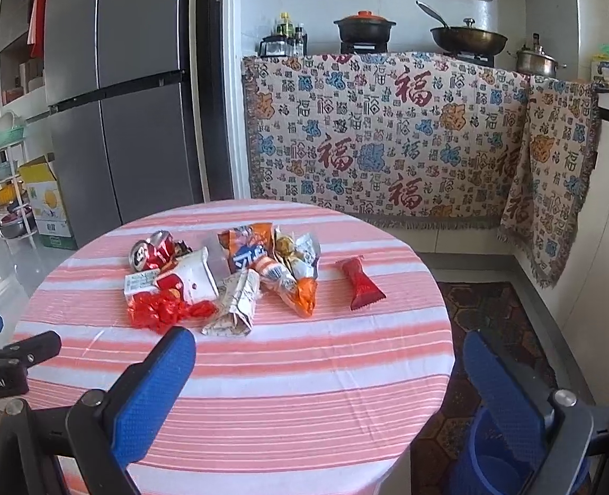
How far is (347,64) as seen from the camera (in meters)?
0.902

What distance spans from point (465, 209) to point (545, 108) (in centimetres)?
47.1

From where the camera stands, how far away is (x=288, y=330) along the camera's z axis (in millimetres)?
388

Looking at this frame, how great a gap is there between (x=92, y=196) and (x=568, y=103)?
1.907 metres

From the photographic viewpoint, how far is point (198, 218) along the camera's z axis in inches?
26.85

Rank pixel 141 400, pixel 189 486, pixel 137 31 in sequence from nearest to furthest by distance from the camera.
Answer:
pixel 141 400 → pixel 189 486 → pixel 137 31

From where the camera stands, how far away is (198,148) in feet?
3.632

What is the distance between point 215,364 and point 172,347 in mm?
263

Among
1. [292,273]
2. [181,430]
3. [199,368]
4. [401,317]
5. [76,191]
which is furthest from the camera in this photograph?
[76,191]

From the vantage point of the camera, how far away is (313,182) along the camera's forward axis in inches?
44.64

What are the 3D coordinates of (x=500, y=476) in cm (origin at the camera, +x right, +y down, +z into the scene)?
(40.6, 50.7, 48.5)

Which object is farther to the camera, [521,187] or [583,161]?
[521,187]

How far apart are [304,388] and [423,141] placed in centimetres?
90.9

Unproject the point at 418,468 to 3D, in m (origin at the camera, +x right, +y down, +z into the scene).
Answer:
(0.240, 0.495, 0.576)

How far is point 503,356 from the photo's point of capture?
0.086 m

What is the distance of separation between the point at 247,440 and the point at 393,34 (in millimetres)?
1687

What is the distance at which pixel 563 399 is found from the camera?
61 mm

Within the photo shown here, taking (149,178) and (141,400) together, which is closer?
(141,400)

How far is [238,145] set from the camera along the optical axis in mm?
1090

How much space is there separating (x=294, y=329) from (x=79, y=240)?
5.419 feet

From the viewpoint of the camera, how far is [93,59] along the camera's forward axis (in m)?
0.971

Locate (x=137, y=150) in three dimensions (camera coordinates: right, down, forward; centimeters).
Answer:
(-67.5, -37.5, 115.6)

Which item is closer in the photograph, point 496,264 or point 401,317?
point 401,317
